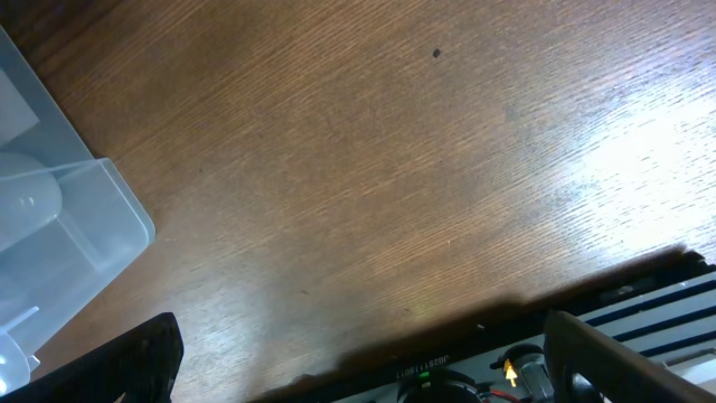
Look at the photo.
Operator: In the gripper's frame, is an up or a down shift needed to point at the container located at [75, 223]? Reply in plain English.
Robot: In the gripper frame, pointing straight at the container located at [75, 223] requires the gripper to move down.
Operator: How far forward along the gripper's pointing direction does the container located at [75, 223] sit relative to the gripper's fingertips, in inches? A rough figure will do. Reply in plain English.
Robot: The axial distance from the jaws to the container located at [75, 223] is 7 inches.
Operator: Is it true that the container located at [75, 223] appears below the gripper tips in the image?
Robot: No.
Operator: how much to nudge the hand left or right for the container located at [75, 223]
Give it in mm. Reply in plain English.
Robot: The side offset from the fingertips to the container located at [75, 223] works out to 230 millimeters left.
